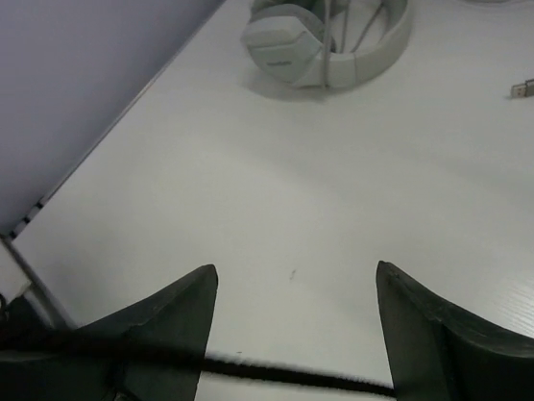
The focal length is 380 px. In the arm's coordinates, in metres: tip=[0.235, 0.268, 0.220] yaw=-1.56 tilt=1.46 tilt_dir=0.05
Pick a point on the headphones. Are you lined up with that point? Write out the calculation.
Headphones: pixel (284, 33)
Spot straight below the gripper: (387, 371)
Offset right in the picture ≈ -0.052 m
Offset up in the picture ≈ 0.334 m
Picture right, in the arm's axes = (cos(yaw), sin(yaw)) = (cos(-1.56), sin(-1.56)) = (0.011, -1.000)
Picture up, in the arm's axes = (-sin(yaw), cos(yaw)) = (1.000, 0.011)
Move = offset right × picture right + offset up × picture up = -0.052 × (0.011, -1.000) + 0.334 × (1.000, 0.011) = (0.333, 0.056) m
Target = tip + move = (0.235, 0.268) + (0.333, 0.056) = (0.568, 0.324) m
Length of the move = √(0.333² + 0.056²) = 0.338 m
Lined up (within 0.02 m)? 0.338 ≥ 0.02, so no
